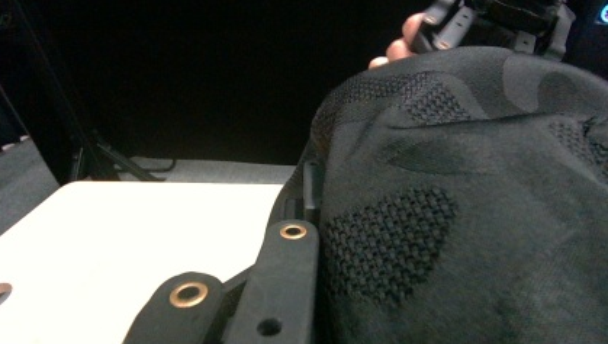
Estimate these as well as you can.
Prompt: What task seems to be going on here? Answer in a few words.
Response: Handling a dark fabric item

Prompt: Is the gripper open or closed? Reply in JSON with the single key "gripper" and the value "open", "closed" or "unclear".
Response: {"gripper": "unclear"}

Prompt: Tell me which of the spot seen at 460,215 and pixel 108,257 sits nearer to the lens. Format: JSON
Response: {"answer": "spot seen at 460,215"}

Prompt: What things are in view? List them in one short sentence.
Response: In view are a dark patterned fabric item, black gripper parts with brass-coloured rings, a white tabletop, some fingertips, a dark backdrop and a grey floor.

